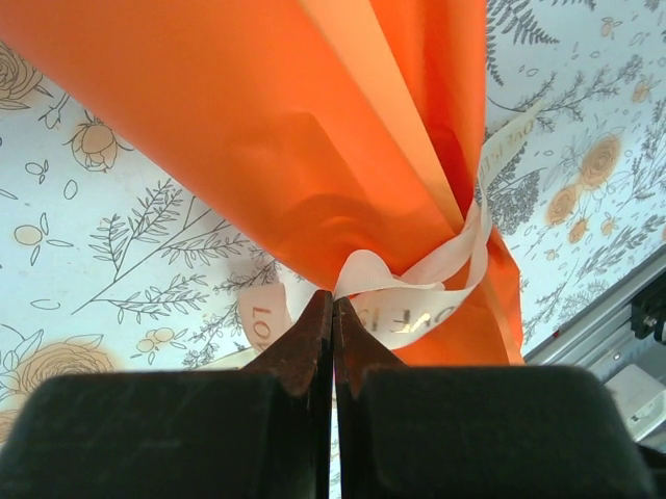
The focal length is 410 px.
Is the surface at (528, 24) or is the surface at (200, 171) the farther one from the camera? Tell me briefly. Looks like the surface at (528, 24).
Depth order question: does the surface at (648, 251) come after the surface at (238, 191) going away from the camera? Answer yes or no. yes
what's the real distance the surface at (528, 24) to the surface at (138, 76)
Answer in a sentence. It's about 8.2 inches.
